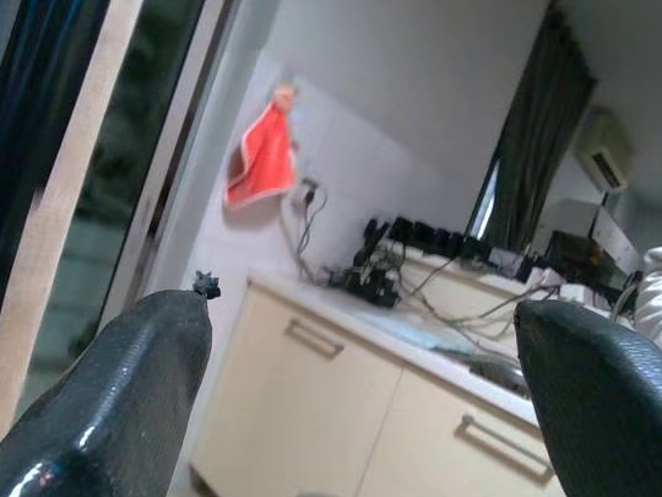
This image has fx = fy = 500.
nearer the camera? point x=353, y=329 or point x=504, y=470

point x=504, y=470

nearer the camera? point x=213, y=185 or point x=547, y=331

point x=547, y=331

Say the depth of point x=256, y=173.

122.4 cm

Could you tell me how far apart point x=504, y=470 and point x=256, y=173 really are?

83.0 cm

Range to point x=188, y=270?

121.6 cm

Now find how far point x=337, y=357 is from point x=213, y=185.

50.1 cm

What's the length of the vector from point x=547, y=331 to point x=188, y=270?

119.3 cm

